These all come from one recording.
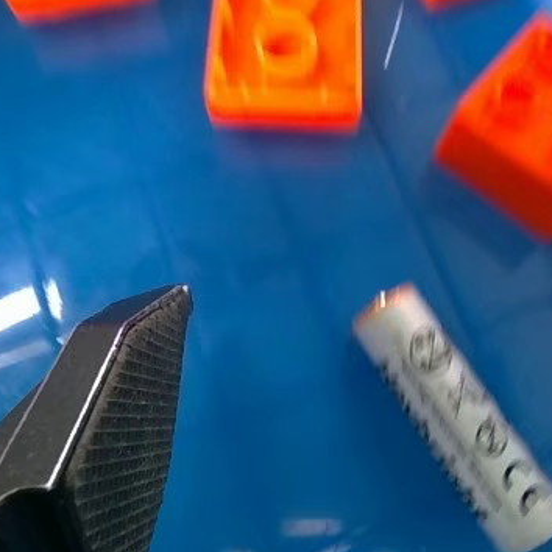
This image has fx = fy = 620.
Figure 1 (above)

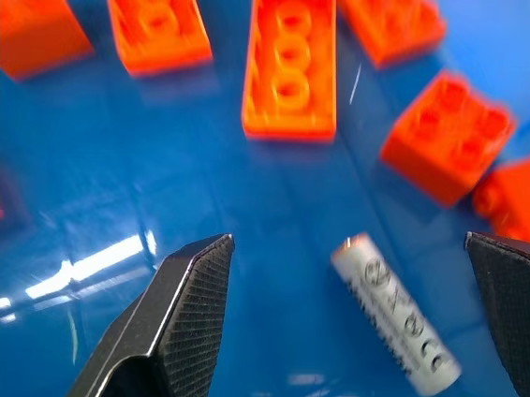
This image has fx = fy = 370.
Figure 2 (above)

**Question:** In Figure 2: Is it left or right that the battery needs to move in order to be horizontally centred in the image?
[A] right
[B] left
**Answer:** B

